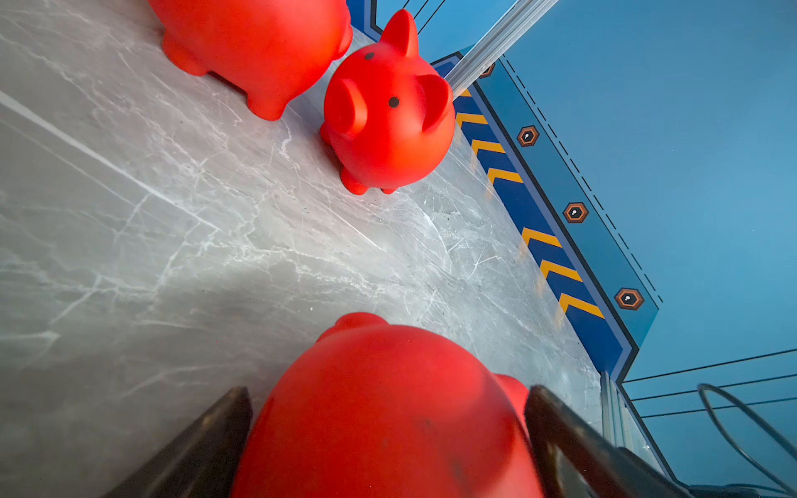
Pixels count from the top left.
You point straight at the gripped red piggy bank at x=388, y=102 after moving 0 inches left and 3 inches up.
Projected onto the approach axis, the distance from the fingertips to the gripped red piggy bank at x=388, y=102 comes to 5 inches.
